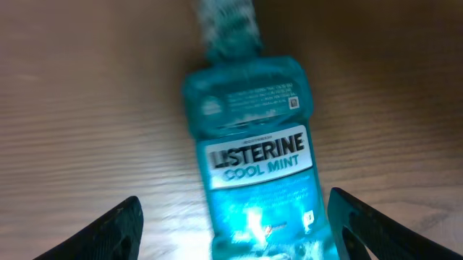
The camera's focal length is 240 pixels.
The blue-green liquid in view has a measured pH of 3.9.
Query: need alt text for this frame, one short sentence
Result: A blue-green bottle of Listerine Cool Mint lies on a brown surface near two dark gripper fingers.
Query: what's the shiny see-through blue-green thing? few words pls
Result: A Listerine mouthwash bottle
Query: L/R offset to the mouthwash bottle located at (249, 144) from the tips?
Result: Right: 1.1 centimetres
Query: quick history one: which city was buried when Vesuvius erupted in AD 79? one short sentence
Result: Pompeii was buried by the eruption, along with nearby Herculaneum.
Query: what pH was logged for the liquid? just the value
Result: pH 3.9
Query: How far ahead along the tool axis is the mouthwash bottle located at (249, 144) from the TCP?
Result: 4.2 centimetres
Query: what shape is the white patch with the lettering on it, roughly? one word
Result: Rectangular
